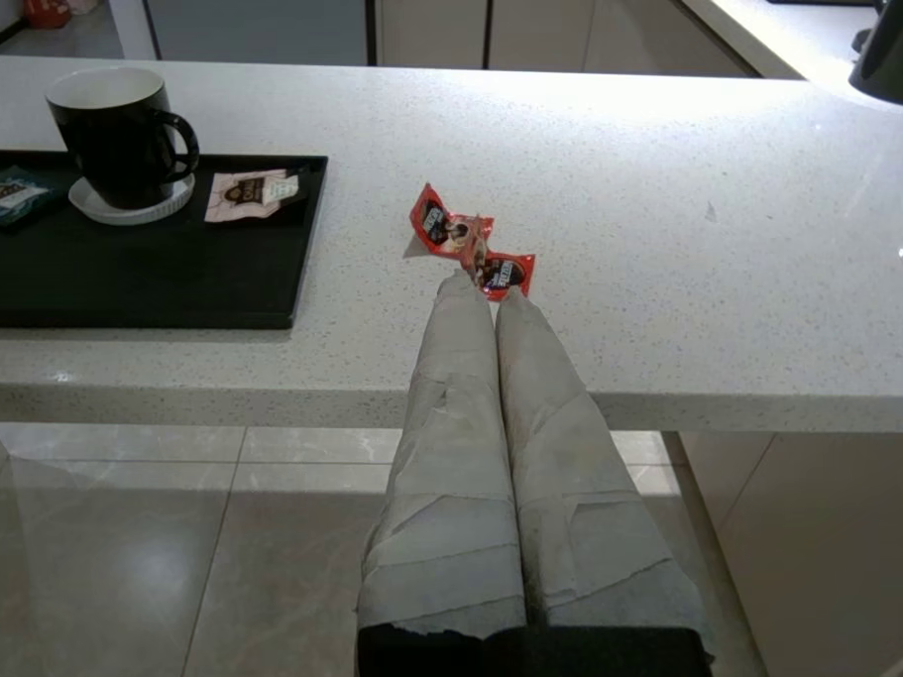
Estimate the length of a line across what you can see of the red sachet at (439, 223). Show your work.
Real size ≈ 5.6 cm
Edges: (413, 209), (472, 241)
Size in the image = √((472 - 413)² + (241 - 209)²) = 67 px
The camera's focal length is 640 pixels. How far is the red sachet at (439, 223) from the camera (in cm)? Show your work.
Depth = focal length × real size / size in the image = 640 × 5.6 / 67 = 53.5 cm
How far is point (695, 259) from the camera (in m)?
0.524
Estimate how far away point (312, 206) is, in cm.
54.8
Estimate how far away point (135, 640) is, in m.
1.204
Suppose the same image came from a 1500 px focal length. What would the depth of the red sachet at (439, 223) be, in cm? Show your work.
Depth = focal length × real size / size in the image = 1500 × 5.6 / 67 = 125.4 cm
